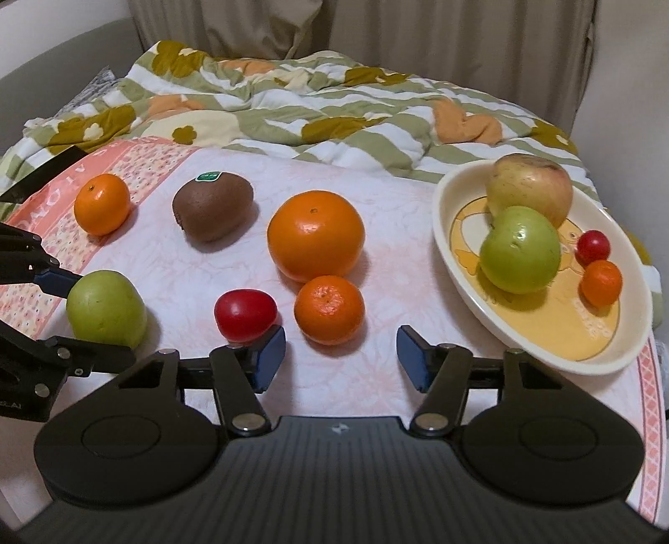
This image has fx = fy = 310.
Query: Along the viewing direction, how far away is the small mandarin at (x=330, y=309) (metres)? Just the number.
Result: 0.155
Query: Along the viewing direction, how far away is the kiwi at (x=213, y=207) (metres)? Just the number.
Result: 0.202
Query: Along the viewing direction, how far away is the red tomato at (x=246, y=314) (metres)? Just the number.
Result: 0.158
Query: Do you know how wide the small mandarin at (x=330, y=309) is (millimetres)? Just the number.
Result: 37
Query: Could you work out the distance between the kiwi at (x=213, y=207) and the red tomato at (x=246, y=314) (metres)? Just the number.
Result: 0.086
